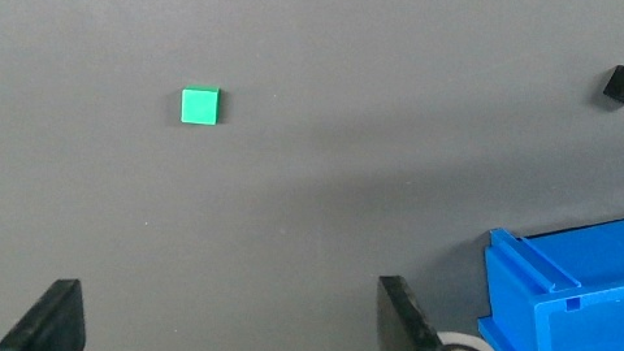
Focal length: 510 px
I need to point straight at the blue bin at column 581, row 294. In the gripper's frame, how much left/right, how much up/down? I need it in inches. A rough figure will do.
The gripper should go 12 in to the right and 5 in down.
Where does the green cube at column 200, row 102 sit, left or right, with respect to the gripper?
The answer is left.
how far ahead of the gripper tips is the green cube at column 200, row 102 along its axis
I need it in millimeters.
Looks like 372 mm.
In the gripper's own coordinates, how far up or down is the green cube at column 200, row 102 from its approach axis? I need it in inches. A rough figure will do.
You'd move 2 in up.
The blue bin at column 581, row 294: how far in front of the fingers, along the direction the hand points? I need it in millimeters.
That'd be 277 mm.
